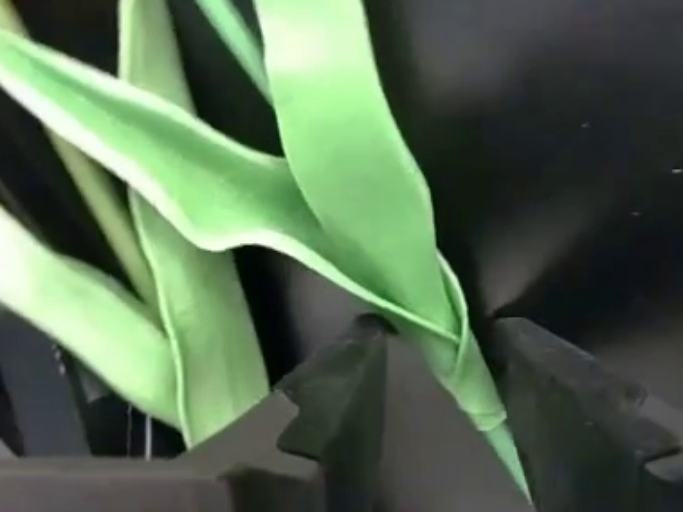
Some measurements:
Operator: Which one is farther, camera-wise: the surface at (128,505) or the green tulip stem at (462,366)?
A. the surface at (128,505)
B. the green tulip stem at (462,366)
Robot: B
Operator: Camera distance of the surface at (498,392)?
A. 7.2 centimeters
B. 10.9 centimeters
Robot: B
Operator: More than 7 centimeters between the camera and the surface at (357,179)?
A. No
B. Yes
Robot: B
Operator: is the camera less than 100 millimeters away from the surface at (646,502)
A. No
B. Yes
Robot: B
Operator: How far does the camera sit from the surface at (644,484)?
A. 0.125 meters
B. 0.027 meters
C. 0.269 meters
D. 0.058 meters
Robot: D
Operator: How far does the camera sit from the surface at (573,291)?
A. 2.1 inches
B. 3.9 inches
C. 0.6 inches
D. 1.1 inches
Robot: B
